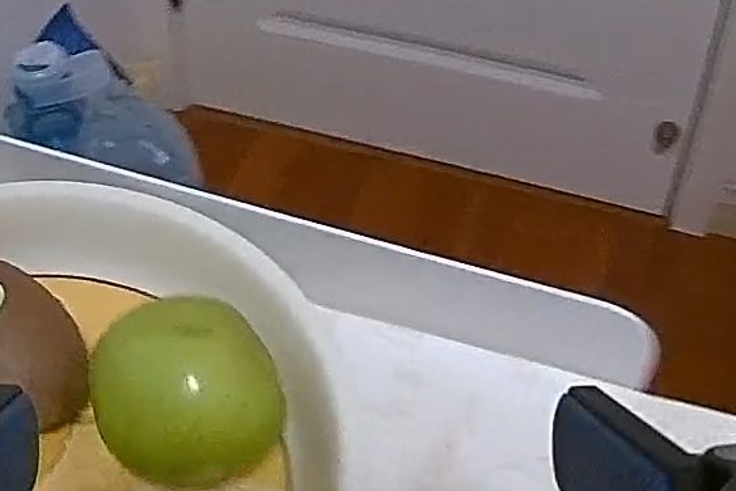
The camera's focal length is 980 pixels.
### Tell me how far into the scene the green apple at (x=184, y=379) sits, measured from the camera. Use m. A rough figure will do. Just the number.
0.24

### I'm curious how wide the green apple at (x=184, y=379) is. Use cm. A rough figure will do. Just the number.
5

